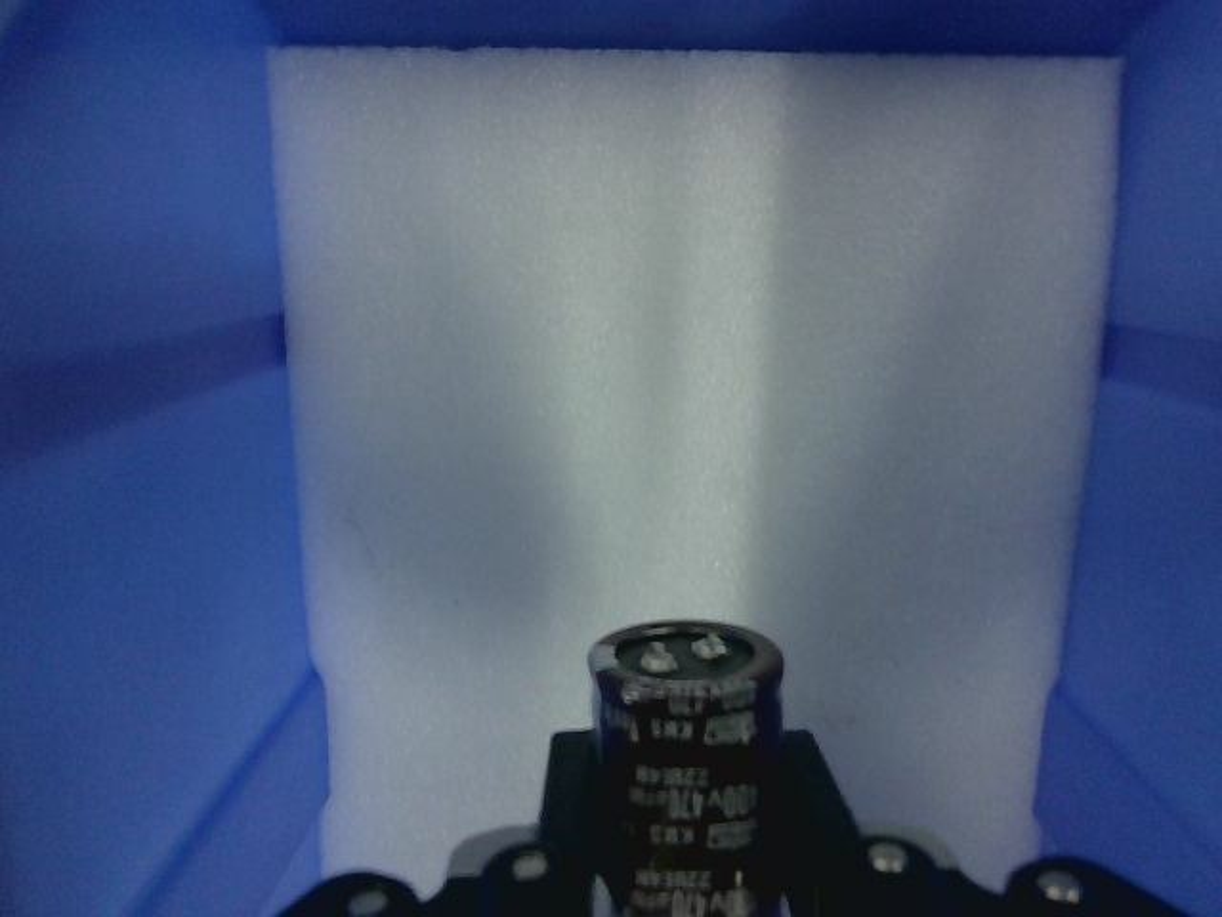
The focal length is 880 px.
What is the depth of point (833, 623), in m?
0.216
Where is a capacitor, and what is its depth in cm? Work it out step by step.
Location: (688, 736)
Edge pixels: (598, 768), (778, 768)
Apparent span = 778 - 598 = 180 px
True span: about 2.7 cm
Distance = focal length * true span / apparent span = 880 * 2.7 / 180 = 13.2 cm
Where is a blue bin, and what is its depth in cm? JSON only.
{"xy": [136, 574], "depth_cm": 15.2}
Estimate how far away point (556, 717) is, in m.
0.223
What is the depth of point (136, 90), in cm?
14.7
